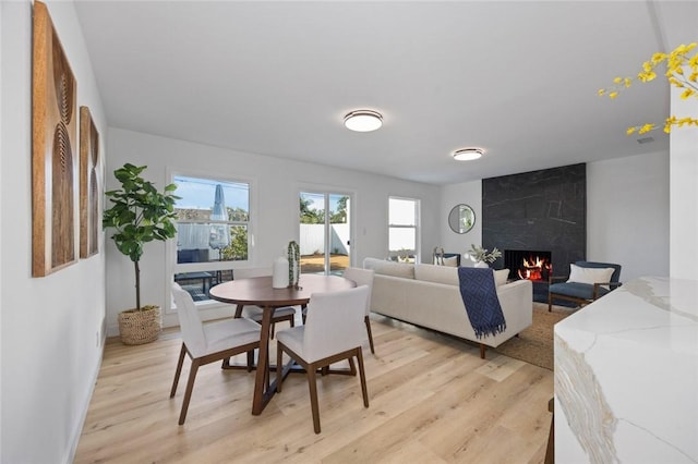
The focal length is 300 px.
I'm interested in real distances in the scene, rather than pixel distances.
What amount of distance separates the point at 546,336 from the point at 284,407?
119 inches

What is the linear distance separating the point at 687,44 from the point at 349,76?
5.94ft

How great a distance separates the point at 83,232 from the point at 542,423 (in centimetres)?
303

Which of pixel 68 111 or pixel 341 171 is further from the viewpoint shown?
pixel 341 171

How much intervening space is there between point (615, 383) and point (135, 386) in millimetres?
2899

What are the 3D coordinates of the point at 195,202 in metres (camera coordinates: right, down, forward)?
(-2.08, -0.41, 4.02)

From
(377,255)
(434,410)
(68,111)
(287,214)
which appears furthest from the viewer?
(377,255)

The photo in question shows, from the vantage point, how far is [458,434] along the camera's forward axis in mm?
1762

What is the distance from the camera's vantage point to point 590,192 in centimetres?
503

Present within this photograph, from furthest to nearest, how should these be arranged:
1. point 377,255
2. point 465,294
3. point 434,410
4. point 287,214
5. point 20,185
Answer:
1. point 377,255
2. point 287,214
3. point 465,294
4. point 434,410
5. point 20,185

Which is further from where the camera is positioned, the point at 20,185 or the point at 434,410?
the point at 434,410

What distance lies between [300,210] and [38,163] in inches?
158

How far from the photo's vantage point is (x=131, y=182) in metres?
2.98

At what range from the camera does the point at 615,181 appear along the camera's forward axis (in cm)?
478

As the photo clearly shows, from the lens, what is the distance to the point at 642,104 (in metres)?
2.71

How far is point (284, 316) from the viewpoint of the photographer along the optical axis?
2889mm

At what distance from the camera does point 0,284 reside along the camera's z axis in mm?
799

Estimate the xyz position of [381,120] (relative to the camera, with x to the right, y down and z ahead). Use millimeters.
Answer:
(335, -1165, 3084)

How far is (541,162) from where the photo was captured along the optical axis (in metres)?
4.98

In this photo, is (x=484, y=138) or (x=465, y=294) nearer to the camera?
(x=465, y=294)

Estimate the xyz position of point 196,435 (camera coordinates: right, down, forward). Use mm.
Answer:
(-896, 1198, 1743)

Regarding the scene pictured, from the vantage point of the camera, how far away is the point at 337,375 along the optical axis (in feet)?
8.12

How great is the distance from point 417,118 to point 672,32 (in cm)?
195
